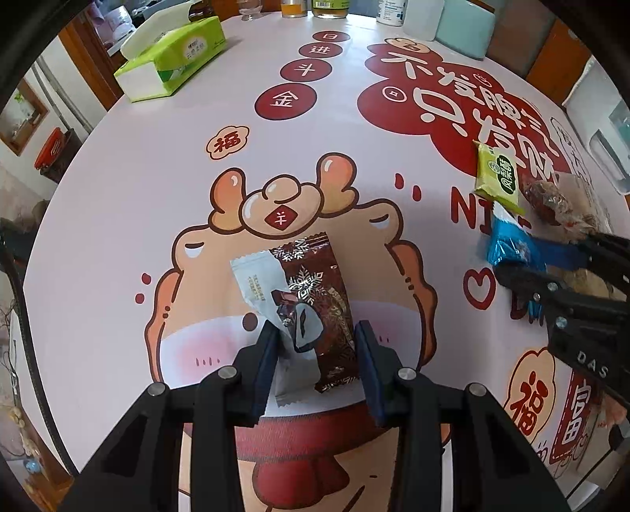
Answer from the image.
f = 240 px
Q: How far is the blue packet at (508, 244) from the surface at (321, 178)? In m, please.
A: Best guess: 0.135 meters.
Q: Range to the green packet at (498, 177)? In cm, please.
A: About 13.6 centimeters from the camera.
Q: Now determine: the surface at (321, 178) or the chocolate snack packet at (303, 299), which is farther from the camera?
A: I think the surface at (321, 178).
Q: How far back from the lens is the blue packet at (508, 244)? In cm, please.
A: Its depth is about 12.2 centimeters.
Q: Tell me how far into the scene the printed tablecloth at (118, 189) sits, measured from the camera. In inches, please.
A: Somewhere near 6.2 inches.
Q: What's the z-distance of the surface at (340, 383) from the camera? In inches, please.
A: Depth: 4.4 inches.
